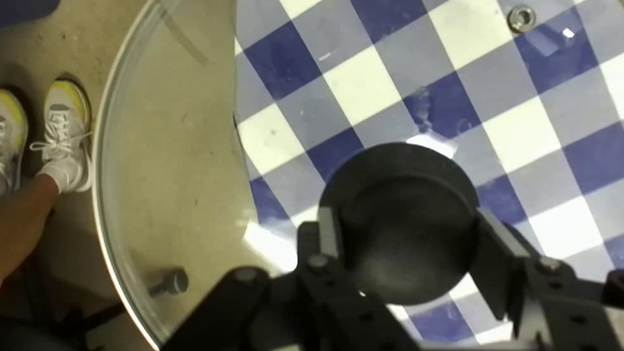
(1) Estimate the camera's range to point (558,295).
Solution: Depth: 10.4 centimeters.
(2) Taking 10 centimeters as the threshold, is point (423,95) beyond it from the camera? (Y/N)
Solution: Y.
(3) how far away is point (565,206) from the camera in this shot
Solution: Close to 34.6 centimeters.
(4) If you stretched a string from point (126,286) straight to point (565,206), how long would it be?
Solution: They're about 30.5 centimeters apart.
